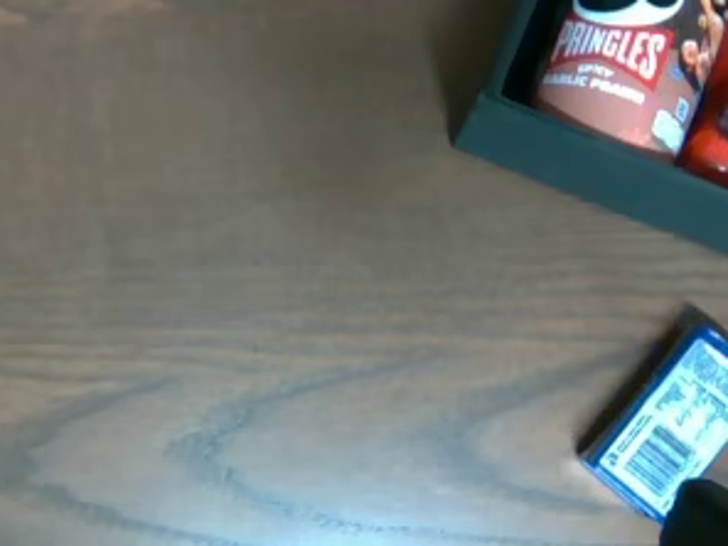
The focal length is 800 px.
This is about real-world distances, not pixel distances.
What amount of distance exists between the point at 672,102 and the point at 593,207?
3.14 inches

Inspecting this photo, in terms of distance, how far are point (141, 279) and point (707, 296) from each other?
25.8 cm

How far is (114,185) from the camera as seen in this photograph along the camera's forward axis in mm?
373

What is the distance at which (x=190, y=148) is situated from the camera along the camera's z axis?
1.231 feet

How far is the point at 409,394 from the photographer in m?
0.368

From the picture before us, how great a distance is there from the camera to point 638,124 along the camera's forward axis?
303 mm

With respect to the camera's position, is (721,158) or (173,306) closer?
(721,158)

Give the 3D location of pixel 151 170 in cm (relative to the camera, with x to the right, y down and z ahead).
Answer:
(-10.2, -4.9, 37.4)

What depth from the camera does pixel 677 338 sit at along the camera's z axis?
1.223ft

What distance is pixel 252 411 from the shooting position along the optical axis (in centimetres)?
36.5

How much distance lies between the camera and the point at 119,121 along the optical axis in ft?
1.232

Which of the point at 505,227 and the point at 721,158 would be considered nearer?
the point at 721,158

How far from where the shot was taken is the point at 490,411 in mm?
368

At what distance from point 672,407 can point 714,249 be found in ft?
0.250

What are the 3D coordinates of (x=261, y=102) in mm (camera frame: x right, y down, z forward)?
(-50, -82, 378)

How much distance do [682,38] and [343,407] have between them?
205 mm

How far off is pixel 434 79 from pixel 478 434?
0.165 metres

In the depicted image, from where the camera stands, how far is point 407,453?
366 millimetres

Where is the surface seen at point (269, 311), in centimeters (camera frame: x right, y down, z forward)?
(-4.5, 1.7, 36.9)

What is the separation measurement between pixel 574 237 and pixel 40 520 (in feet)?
0.909

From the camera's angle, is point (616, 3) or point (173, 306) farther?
point (173, 306)
